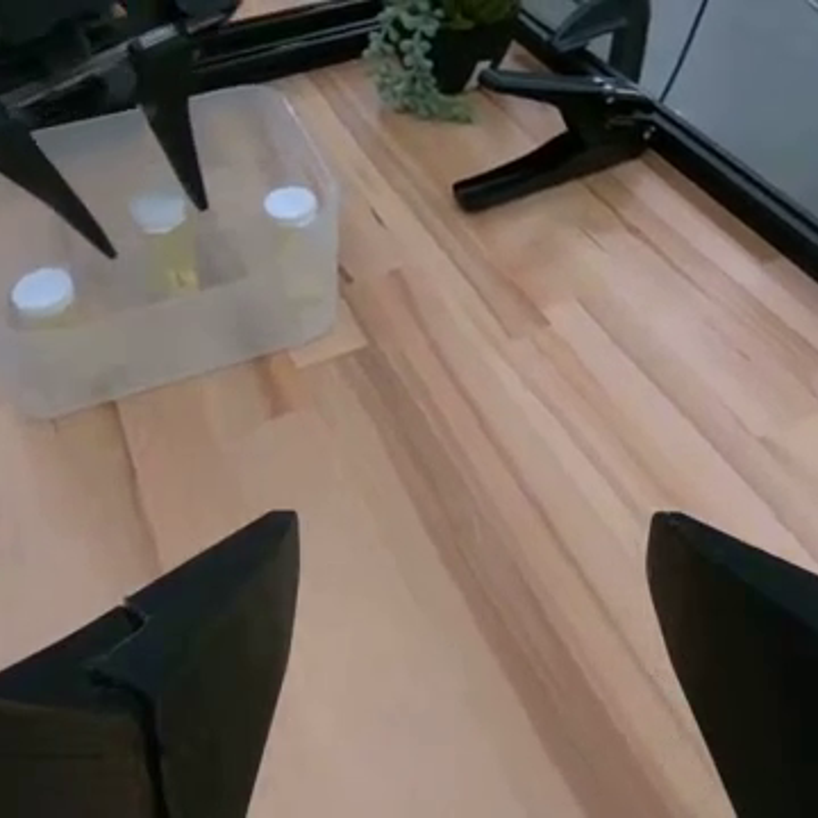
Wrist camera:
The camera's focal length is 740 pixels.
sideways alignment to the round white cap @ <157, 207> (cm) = left by 14.2
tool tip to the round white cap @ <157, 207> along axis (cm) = 29.3
